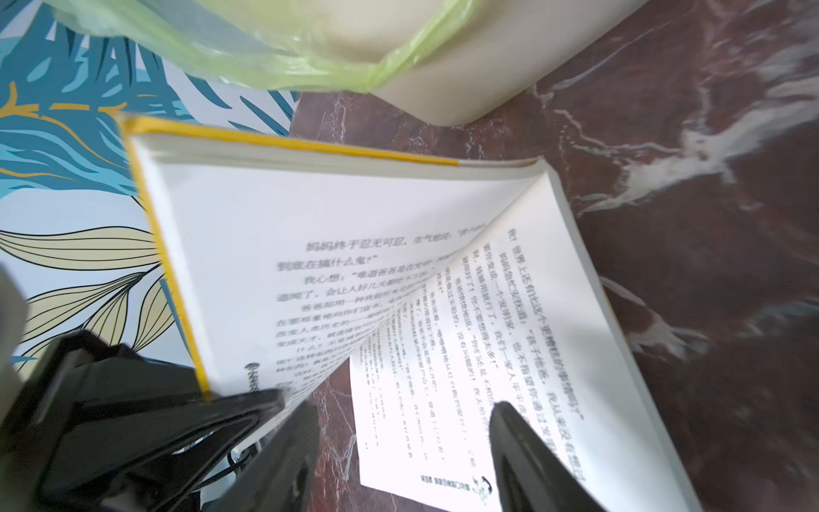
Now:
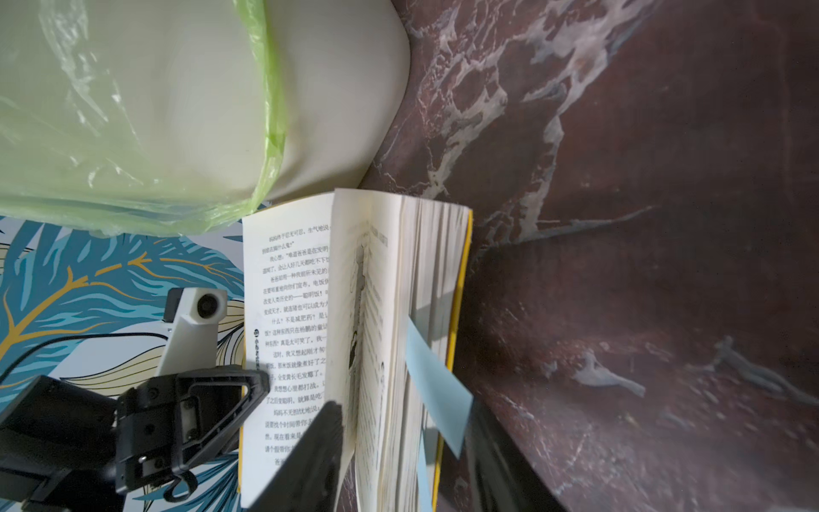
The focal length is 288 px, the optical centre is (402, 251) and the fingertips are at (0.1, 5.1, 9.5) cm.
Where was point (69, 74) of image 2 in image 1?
out of view
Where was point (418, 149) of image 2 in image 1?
[668, 88]
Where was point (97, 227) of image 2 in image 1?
[73, 8]
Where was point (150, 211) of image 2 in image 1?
[174, 11]
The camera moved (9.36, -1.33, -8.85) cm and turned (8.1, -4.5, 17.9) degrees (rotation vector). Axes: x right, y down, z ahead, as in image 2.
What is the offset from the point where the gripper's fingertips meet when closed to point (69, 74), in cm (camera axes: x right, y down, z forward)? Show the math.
Same point in image 1: out of view, so can't triangulate
Estimated depth ≈ 12.9 cm
Right of the camera ≈ -15.0 cm
Down from the camera ≈ -7.4 cm
From the fingertips = (right, down, depth) - fingertips = (-15.0, -7.4, 12.9) - (0.1, 5.1, 9.5) = (-15.1, -12.5, 3.4) cm
If I closed now, would that point be between the fingertips? no
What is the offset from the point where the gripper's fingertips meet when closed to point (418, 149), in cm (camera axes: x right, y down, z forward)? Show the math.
Same point in image 1: (668, 88)
Lens distortion: small
Without the rotation = (668, 88) rotated by (-8.1, 4.5, -17.9) degrees = (629, 55)
Disparity in x = 629 - 418 = 211 px
Pixels from centre = 629 - 402 = 227 px
Depth = (focal length * move right - pixels from centre * move ahead) / disparity = (288 * 9.36 - 227 * (-8.85)) / 211 = (2695.68 - (-2008.95)) / 211 = 4704.63 / 211 = 22.3 cm
Right of the camera ≈ 1.3 cm
Down from the camera ≈ -7.3 cm
From the fingertips = (right, down, depth) - fingertips = (1.3, -7.3, 22.3) - (0.1, 5.1, 9.5) = (1.2, -12.4, 12.8) cm
If I closed now, would that point be between the fingertips? no
